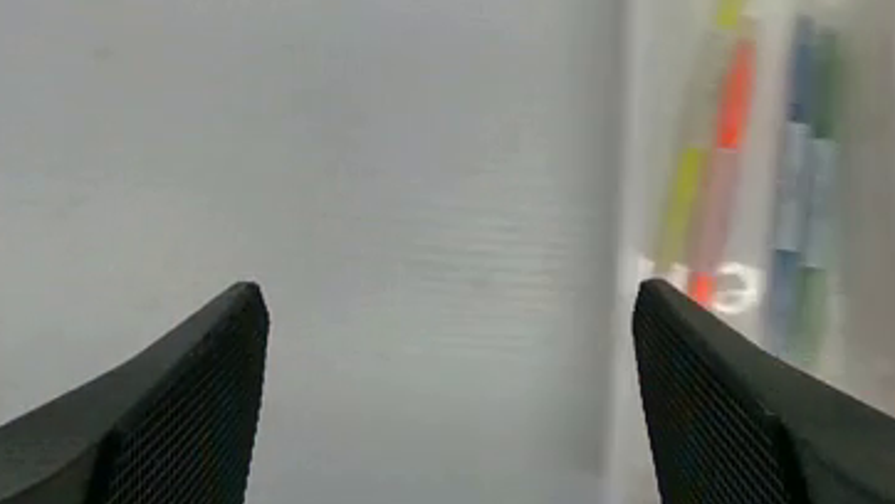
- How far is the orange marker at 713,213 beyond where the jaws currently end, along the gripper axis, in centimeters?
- The orange marker at 713,213: 13.7 centimeters.
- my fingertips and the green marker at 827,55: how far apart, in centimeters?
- Roughly 26.8 centimeters.
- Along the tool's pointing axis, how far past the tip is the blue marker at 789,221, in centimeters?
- Roughly 13.2 centimeters.
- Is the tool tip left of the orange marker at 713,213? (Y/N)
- Y
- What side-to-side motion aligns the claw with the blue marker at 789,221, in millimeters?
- 122 millimeters to the right.
